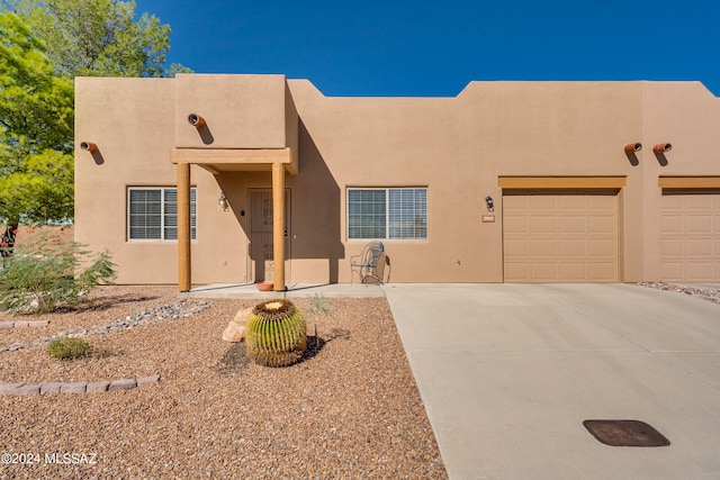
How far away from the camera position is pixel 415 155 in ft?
25.2

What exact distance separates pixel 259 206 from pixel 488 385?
20.9ft

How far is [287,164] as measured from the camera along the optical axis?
21.2 feet

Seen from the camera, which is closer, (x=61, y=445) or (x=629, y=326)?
(x=61, y=445)

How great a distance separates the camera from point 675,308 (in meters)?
5.24

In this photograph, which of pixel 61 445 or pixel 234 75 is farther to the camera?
pixel 234 75

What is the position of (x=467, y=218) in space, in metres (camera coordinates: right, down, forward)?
(2.63, -0.52, 7.69)

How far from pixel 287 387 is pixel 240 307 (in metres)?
3.03

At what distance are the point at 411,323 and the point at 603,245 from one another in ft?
20.2

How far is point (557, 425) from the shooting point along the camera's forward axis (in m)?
2.40

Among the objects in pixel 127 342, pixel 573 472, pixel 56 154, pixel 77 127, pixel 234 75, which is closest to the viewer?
pixel 573 472

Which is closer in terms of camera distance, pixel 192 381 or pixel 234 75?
pixel 192 381

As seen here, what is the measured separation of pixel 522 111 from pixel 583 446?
757 centimetres

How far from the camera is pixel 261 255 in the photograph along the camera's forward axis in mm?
7672

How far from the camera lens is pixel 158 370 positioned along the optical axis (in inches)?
128

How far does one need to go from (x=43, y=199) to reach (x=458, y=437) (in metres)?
11.9

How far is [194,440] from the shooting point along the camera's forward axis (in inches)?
88.0

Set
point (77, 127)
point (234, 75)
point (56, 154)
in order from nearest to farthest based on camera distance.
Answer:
point (234, 75) < point (77, 127) < point (56, 154)

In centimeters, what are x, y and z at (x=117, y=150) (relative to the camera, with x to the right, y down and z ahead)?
(-582, -216, 753)

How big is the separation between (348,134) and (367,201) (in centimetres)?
171

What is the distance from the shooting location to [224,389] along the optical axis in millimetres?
2920

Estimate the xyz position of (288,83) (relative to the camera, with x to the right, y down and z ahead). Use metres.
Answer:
(-1.73, -3.80, 7.62)

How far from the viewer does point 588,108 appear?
764 cm
